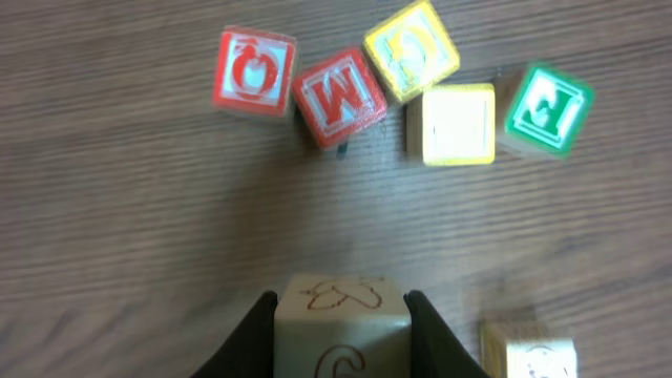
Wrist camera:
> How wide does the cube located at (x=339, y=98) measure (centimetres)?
3.1 centimetres
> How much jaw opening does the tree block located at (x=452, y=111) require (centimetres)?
3.7 centimetres
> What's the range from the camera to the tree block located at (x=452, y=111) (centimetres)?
13.7 centimetres
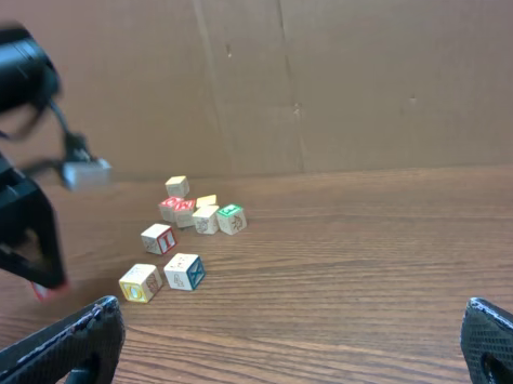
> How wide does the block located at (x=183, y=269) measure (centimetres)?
4.3 centimetres
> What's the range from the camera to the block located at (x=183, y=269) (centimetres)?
39.1 centimetres
